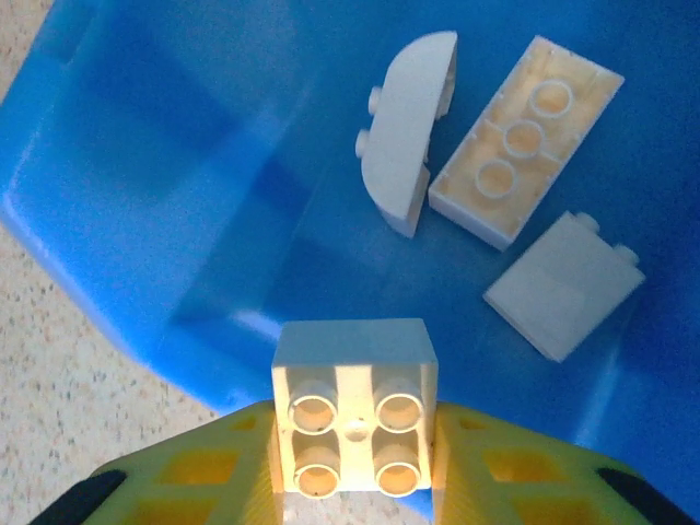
Query: What about the white lego brick located at (570,279), within 210 millimetres of the jaw tips? Return JSON.
Result: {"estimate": true}
Query: Work out how much the end effector should move sideways and vertically to point at the blue tray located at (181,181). Use mm. Return JSON. Positive means right and down.
Result: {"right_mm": -44, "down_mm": -45}
Query: Is the blue tray still farther away than 80 millimetres along the line the tool tip is pointing? Return JSON.
Result: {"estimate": false}
